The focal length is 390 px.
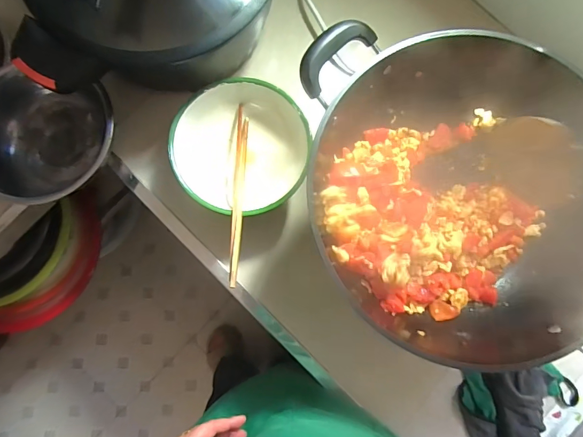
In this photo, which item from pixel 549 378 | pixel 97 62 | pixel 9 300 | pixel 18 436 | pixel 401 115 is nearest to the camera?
pixel 97 62

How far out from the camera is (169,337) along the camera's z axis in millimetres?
1224

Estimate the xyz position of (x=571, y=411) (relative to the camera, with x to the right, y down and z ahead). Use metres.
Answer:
(0.386, 0.266, 0.562)

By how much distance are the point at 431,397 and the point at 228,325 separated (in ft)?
2.52

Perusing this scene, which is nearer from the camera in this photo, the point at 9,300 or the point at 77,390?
the point at 9,300

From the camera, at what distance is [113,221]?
46.81 inches

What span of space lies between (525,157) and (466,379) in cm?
31.2

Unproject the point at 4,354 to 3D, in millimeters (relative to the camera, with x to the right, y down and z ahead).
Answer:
(-895, 424, 1185)

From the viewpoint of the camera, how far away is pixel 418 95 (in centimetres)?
48.8

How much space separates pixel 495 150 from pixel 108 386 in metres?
1.23

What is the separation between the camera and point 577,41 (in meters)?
0.57

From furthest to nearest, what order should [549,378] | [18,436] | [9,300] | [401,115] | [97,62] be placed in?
[18,436], [9,300], [549,378], [401,115], [97,62]

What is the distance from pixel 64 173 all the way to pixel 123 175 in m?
0.08

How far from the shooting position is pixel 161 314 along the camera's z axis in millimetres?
1228

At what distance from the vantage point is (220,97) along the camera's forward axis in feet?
1.78

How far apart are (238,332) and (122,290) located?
404mm

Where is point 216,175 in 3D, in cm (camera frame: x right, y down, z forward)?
(-10.8, -6.2, 54.8)

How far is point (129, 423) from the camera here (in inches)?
46.42

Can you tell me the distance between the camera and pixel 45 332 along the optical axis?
122.1 centimetres

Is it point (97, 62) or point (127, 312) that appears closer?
point (97, 62)

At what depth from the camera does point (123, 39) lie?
1.515ft

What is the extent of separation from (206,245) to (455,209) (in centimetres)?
34.5

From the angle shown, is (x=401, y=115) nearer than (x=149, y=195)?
Yes
